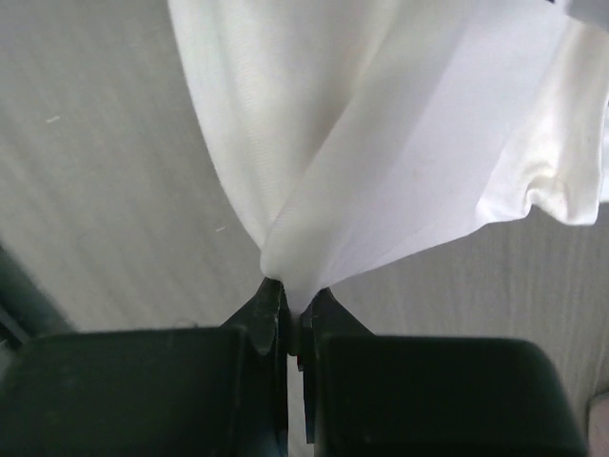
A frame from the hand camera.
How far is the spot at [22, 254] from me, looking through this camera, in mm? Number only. 201
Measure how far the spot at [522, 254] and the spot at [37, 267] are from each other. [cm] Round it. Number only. 31
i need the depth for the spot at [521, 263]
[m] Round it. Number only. 0.26
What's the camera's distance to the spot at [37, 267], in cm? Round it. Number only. 21
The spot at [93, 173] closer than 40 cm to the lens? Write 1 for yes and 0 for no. 1
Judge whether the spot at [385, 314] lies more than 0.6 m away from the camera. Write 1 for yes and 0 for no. 0
